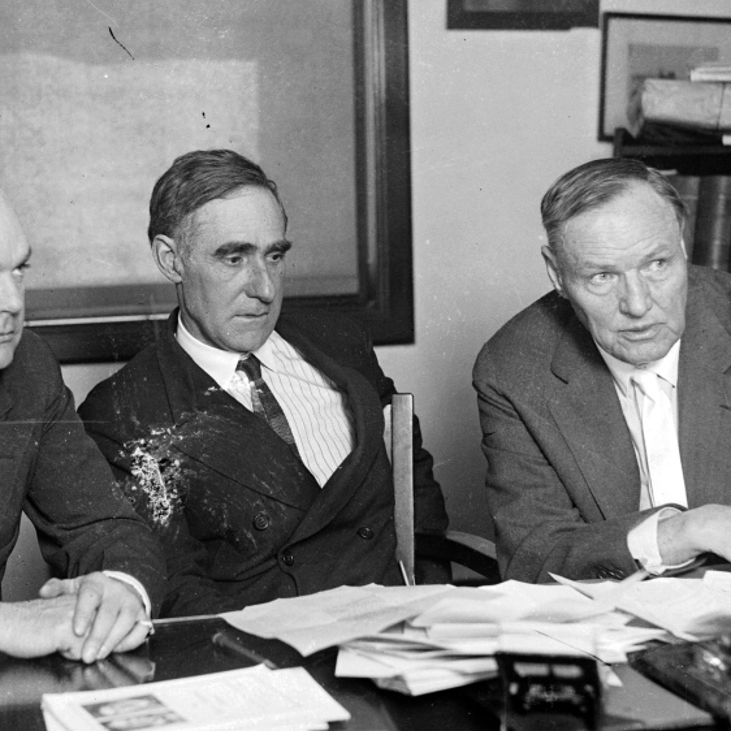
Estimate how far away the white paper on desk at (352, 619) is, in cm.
145.3
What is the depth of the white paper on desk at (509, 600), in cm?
141.5
